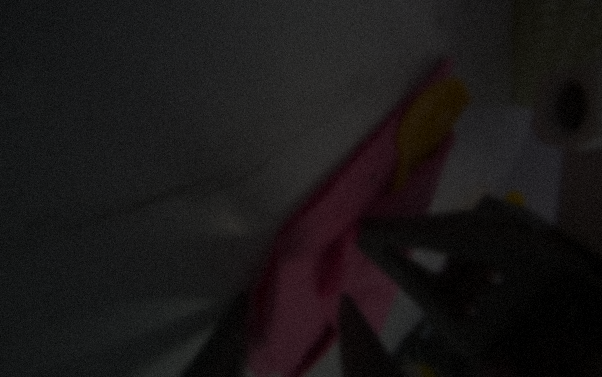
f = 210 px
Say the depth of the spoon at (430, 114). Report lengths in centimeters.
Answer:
I'd estimate 11.9 cm.
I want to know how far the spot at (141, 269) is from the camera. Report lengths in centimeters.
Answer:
About 6.6 cm from the camera.
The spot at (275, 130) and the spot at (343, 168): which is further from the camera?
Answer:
The spot at (343, 168) is the farther one.
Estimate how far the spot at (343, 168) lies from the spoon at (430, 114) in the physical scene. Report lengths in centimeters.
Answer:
About 6.1 cm, straight-line.
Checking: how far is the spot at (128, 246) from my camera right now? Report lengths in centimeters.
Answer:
6.2 cm, roughly.
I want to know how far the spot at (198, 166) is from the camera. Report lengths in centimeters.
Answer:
Maybe 6.6 cm.
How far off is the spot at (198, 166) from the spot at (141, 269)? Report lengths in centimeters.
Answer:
Close to 3.5 cm.
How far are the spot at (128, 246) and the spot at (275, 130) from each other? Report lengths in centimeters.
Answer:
Around 5.7 cm, point to point.
